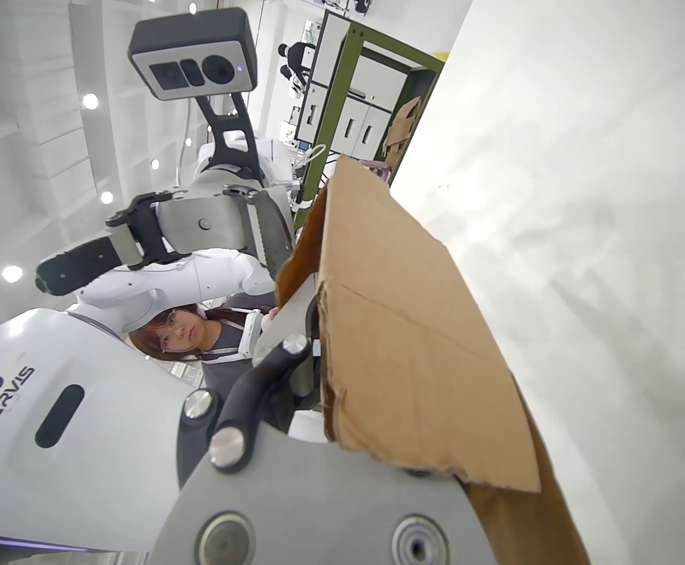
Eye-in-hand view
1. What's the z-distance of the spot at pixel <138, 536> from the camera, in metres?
around 0.276 metres
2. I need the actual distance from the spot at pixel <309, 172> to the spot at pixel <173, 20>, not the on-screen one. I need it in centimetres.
around 89.2 centimetres
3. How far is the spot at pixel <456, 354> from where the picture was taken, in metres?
around 0.078 metres
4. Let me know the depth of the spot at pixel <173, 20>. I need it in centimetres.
around 12.9 centimetres
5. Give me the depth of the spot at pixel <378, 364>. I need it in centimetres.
around 6.7 centimetres
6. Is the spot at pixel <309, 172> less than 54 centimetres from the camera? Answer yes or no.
no
